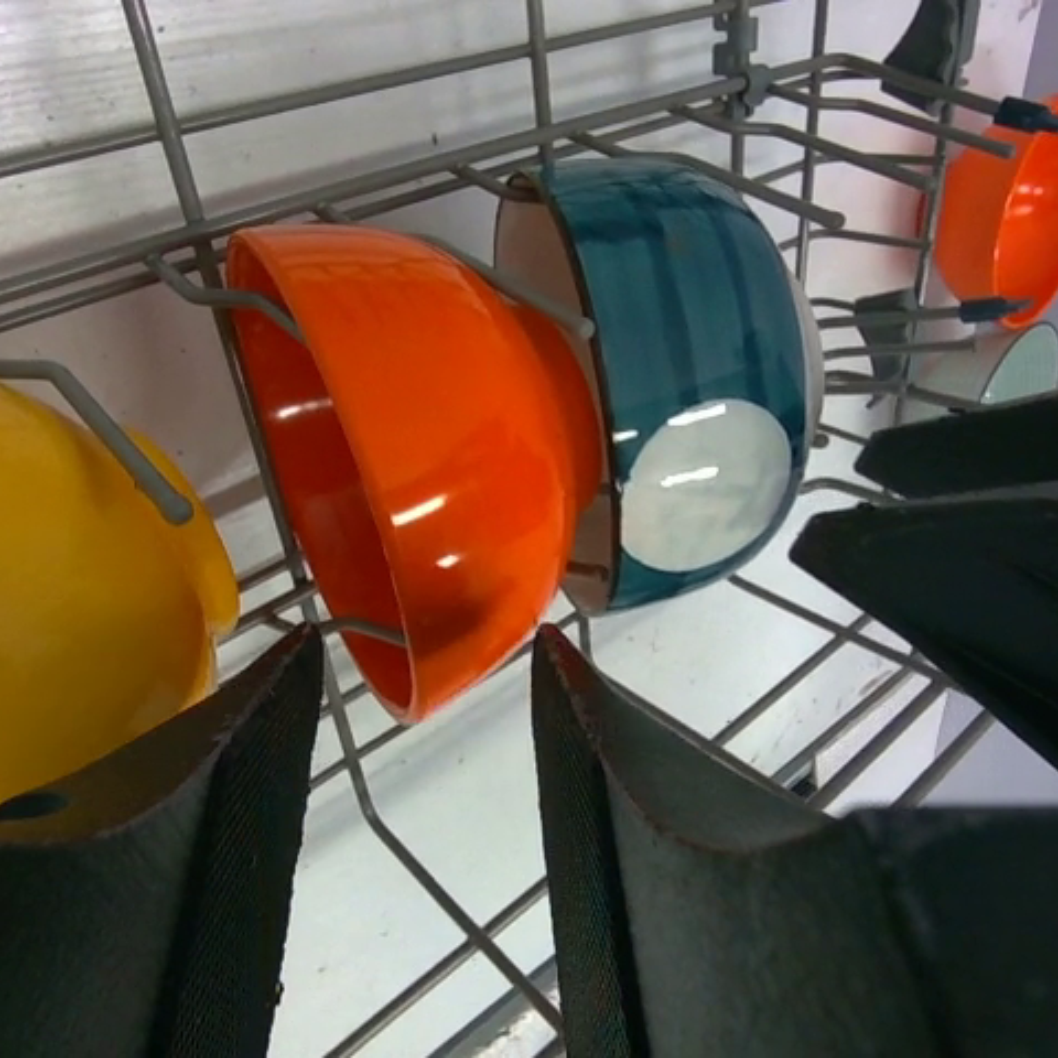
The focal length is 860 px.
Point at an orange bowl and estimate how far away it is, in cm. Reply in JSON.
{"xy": [435, 479], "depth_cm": 14.9}
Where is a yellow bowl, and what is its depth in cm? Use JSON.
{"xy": [42, 618], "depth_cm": 13.0}
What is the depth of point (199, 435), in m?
0.25
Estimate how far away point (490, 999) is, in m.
0.46
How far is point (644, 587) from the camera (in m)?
0.19
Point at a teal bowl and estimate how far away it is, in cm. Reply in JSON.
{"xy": [699, 362], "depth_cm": 17.5}
